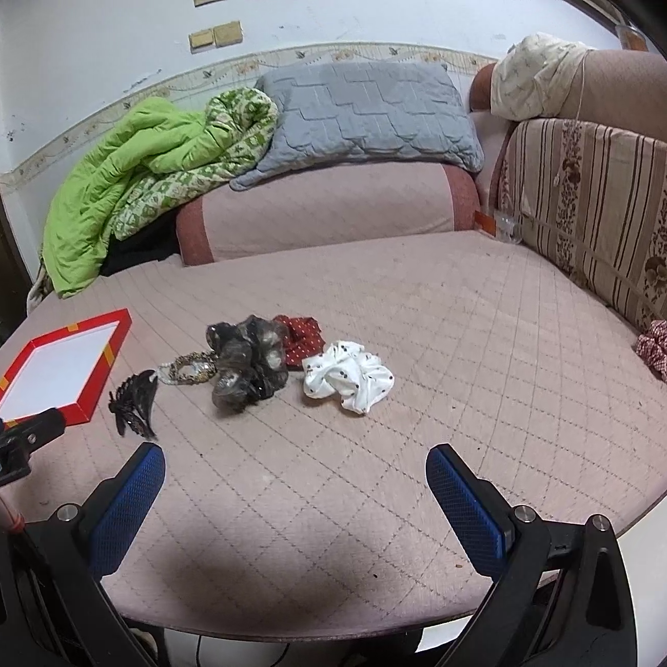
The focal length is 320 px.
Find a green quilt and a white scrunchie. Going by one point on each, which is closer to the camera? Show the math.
Green quilt: pixel (163, 156), depth ≈ 68.1 cm
White scrunchie: pixel (346, 369), depth ≈ 27.6 cm
Depths: 27.6 < 68.1
Answer: white scrunchie
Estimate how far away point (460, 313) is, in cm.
40.0
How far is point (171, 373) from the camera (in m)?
0.370
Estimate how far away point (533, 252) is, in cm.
54.9
